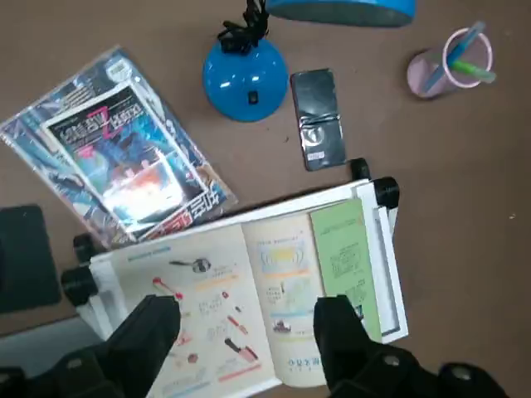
the dark phone at 312,86 long side (cm):
17
the dark phone at 312,86 width (real) (cm):
8
